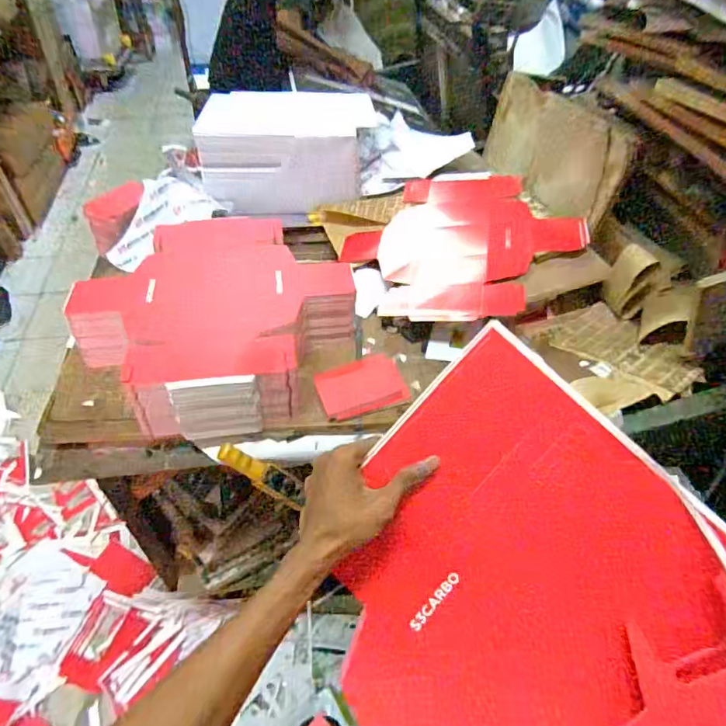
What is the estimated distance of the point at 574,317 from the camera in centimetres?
99.0

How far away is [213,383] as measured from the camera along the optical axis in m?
0.724

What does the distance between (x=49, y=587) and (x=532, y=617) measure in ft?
4.646

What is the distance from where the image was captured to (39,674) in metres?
1.226

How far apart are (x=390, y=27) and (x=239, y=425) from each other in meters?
1.952

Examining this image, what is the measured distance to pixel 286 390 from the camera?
0.782m

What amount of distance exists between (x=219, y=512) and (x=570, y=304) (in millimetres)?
909

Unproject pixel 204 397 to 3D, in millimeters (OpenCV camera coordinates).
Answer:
(-242, 51, 738)

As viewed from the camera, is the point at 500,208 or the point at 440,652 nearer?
the point at 440,652

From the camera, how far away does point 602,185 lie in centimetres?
94.0

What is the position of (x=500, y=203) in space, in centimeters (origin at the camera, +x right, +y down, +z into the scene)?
(30.5, -35.5, 108.1)

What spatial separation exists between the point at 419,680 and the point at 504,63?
1.722 m

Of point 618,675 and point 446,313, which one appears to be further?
point 446,313

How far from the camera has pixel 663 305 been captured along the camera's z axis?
0.916 m

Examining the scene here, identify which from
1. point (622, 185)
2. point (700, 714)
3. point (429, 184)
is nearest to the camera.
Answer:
point (700, 714)

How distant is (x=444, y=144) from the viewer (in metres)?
1.205

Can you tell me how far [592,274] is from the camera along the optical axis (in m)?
0.967

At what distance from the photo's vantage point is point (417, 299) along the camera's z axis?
0.992m

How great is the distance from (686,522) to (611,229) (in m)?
0.650

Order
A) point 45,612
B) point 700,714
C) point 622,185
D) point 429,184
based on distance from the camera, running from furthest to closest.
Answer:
point 45,612
point 429,184
point 622,185
point 700,714

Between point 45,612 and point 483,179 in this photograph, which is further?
point 45,612

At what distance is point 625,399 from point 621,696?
0.502 metres

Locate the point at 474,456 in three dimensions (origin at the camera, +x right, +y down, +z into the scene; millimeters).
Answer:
(107, 90, 478)
